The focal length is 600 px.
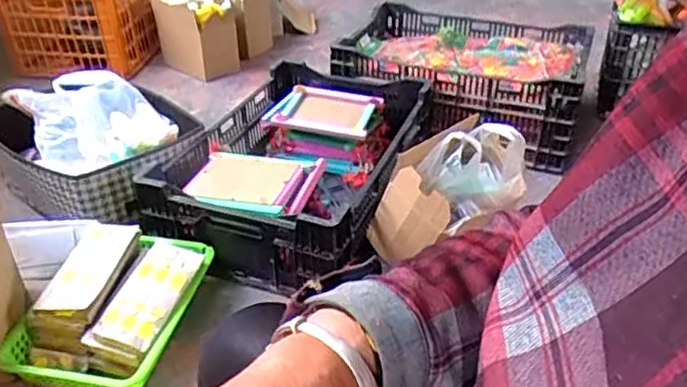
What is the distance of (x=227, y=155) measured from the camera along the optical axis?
1.213 meters

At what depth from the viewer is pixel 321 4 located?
8.124 feet

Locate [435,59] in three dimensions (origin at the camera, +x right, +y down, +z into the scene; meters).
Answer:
(0.235, -0.342, 1.543)

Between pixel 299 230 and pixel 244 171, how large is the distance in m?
0.237

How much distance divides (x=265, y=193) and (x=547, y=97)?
0.668m

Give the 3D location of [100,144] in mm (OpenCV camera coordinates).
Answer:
(-510, -103, 1267)

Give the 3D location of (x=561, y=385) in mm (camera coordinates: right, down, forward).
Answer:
(82, 72, 226)

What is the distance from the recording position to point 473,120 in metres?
1.090

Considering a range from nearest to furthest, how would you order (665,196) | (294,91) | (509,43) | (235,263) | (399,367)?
1. (665,196)
2. (399,367)
3. (235,263)
4. (294,91)
5. (509,43)

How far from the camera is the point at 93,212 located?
45.98 inches

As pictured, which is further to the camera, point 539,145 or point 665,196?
point 539,145

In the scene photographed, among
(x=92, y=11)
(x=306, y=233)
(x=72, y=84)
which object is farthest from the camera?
(x=92, y=11)

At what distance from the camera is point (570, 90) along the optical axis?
1331mm

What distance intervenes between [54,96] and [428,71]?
85.4cm

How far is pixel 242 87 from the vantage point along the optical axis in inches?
78.02

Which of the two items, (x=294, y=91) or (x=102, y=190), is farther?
(x=294, y=91)

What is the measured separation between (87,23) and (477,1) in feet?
5.323

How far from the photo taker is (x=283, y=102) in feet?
4.645

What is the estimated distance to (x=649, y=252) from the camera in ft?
0.734

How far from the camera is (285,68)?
4.946ft

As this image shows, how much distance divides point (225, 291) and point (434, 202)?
421 mm

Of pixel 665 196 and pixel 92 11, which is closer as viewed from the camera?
pixel 665 196

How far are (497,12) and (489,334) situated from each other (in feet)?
8.484
